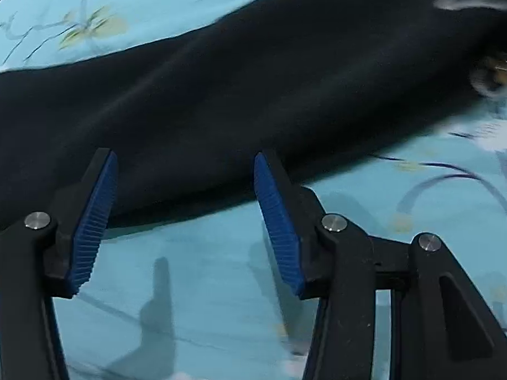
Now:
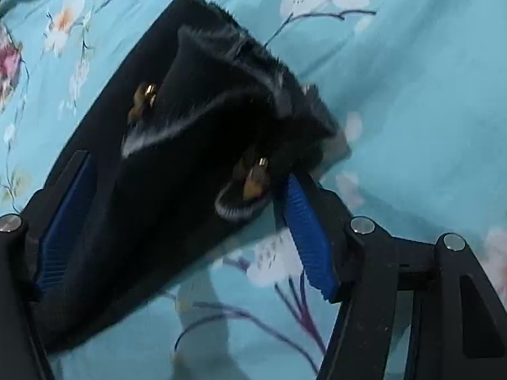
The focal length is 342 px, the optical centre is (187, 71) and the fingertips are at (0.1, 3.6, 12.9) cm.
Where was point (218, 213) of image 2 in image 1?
[474, 88]
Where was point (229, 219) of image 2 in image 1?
[482, 94]
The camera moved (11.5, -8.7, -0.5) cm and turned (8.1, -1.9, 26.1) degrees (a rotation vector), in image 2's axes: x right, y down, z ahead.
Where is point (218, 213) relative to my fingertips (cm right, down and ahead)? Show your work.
Match in image 1: (474, 88)
Lens distortion: too large to triangulate
Estimated depth ≈ 11.7 cm
Right of the camera ≈ 1.1 cm
Down from the camera ≈ 5.2 cm
Offset = (right, down, depth) - fingertips = (1.1, 5.2, 11.7) - (0.1, 3.6, 12.9) = (1.0, 1.6, -1.2) cm
If I closed now, would that point be between the fingertips? maybe
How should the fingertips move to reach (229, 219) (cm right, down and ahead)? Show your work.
Match in image 1: (482, 94)
Lens distortion: too large to triangulate
Estimated depth ≈ 11.6 cm
Right of the camera ≈ 1.5 cm
Down from the camera ≈ 5.4 cm
Offset = (right, down, depth) - fingertips = (1.5, 5.4, 11.6) - (0.1, 3.6, 12.9) = (1.4, 1.8, -1.3) cm
If I closed now, would that point be between the fingertips? maybe
